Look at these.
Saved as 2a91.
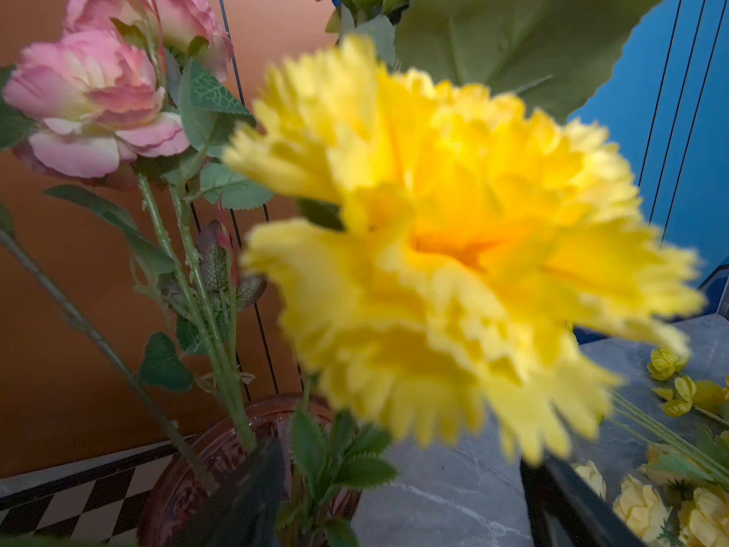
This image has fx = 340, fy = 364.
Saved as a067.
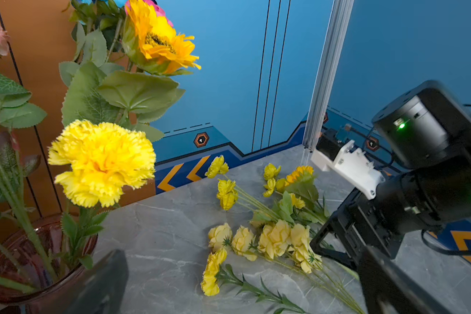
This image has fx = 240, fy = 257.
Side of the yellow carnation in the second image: left.
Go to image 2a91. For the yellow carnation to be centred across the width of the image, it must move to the left.
